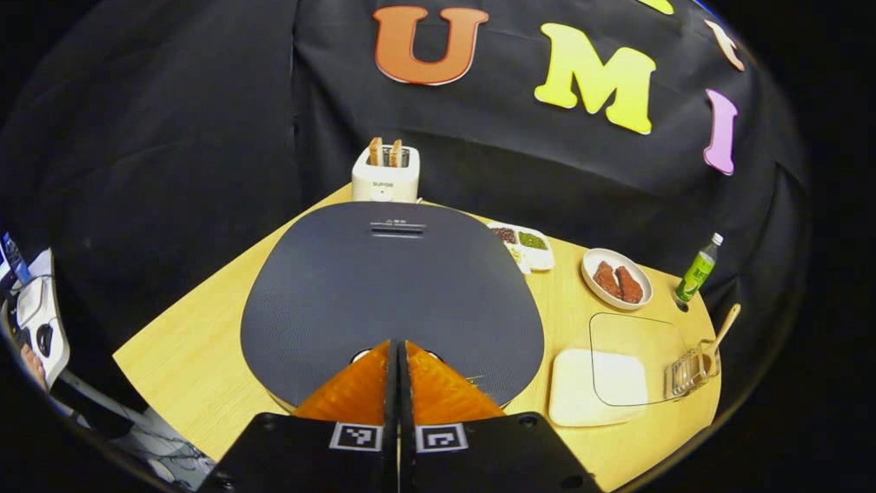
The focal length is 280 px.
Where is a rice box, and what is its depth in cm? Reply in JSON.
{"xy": [599, 376], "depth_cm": 26.6}
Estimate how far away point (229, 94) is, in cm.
53.7
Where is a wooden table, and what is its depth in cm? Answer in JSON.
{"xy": [201, 369], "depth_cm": 23.2}
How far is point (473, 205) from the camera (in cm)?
71.8
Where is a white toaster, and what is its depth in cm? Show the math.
Location: (385, 174)
Edges: (352, 174), (419, 174)
Apparent size = 419 - 352 = 67 px
True size ≈ 11.4 cm
Distance from the camera = focal length · true size / apparent size = 280 · 11.4 / 67 = 47.6 cm
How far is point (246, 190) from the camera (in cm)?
71.8
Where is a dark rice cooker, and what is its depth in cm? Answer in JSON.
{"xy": [392, 283], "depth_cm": 18.2}
